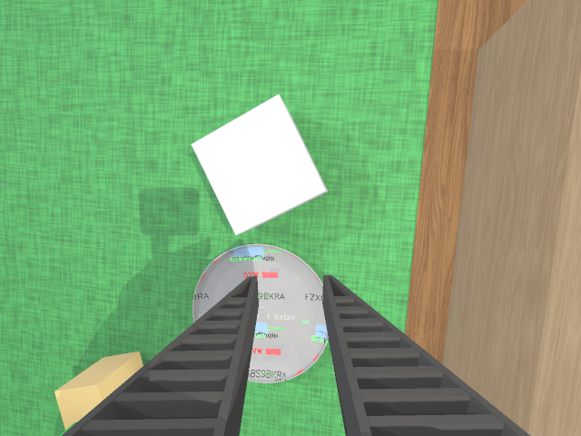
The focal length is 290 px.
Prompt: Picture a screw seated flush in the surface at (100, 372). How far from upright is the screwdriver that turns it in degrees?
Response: 90

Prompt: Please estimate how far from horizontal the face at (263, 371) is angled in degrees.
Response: 21

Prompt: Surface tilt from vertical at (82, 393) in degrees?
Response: 90

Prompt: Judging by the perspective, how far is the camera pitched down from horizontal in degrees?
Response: 80

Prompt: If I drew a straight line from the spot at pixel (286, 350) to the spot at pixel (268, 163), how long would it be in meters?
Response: 0.230

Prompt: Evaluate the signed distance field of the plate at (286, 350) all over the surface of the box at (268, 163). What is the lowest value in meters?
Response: 0.018

